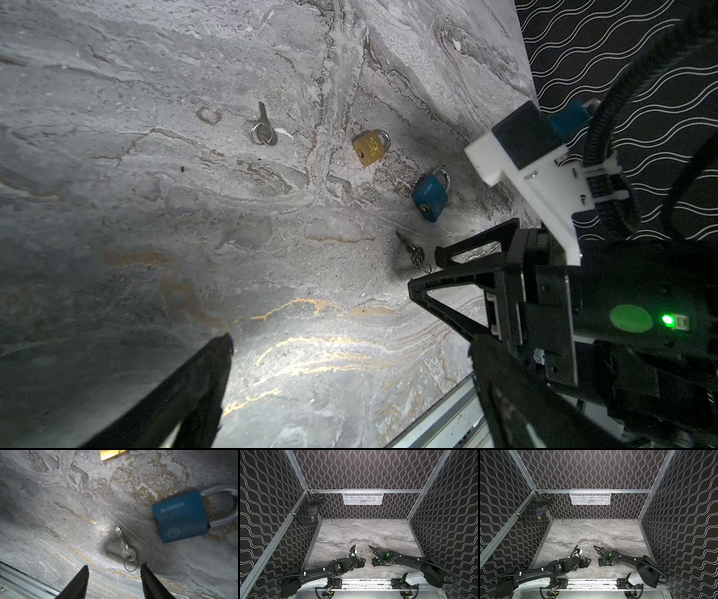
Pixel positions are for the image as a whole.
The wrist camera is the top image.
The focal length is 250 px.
### Which is nearest the camera out of point column 625, row 165 and the gold padlock near column 370, row 147?
a) the gold padlock near column 370, row 147
b) point column 625, row 165
a

### Depth to point column 132, row 190, please.
a) 288 millimetres
b) 199 millimetres
c) 138 millimetres
d) 415 millimetres
c

### the depth at point column 244, row 309?
a) 317 millimetres
b) 160 millimetres
b

### What's the extra depth of point column 455, row 422 beyond point column 501, row 335?
a) 169 millimetres
b) 51 millimetres
c) 93 millimetres
c

### Tell me the distance from the viewpoint to point column 176, row 339.
a) 139 millimetres
b) 84 millimetres
c) 31 millimetres
d) 51 millimetres
a

